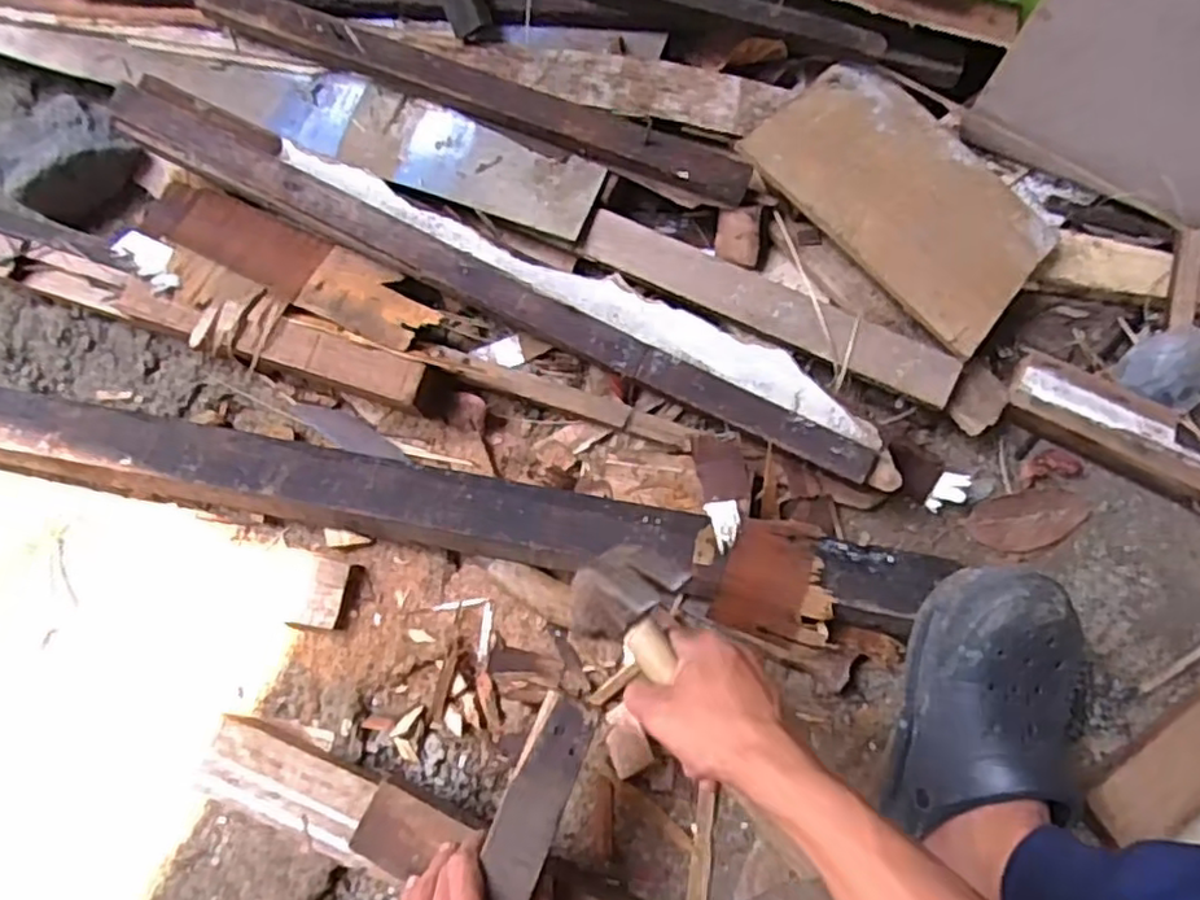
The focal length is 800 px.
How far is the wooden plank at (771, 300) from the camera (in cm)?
71.5
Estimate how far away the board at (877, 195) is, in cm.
72.0
